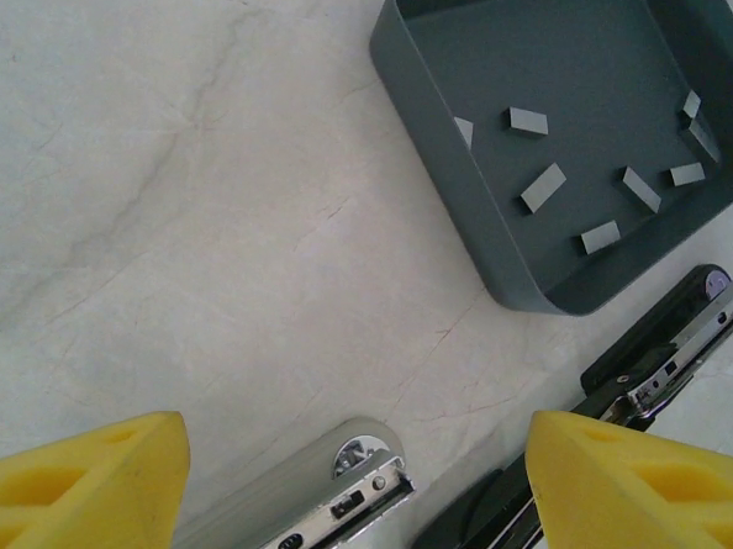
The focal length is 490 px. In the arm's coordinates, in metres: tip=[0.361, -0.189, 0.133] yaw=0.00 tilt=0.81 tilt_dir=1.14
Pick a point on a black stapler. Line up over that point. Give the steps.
Black stapler: pixel (663, 357)
Spot straight below the gripper: (244, 412)
Error right in the picture ≈ 0.216 m
Error up in the picture ≈ 0.022 m
Picture right, in the arm's axes = (cos(yaw), sin(yaw)) = (cos(0.00), sin(0.00)) = (1.000, 0.000)
Picture up, in the arm's axes = (-sin(yaw), cos(yaw)) = (0.000, 1.000)
Move = error right × picture right + error up × picture up = 0.216 × (1.000, 0.000) + 0.022 × (0.000, 1.000) = (0.216, 0.022) m
Target = tip + move = (0.361, -0.189) + (0.216, 0.022) = (0.577, -0.167) m
Distance to move = √(0.216² + 0.022²) = 0.217 m
Already lined up (within 0.02 m)? 0.217 ≥ 0.02, so no
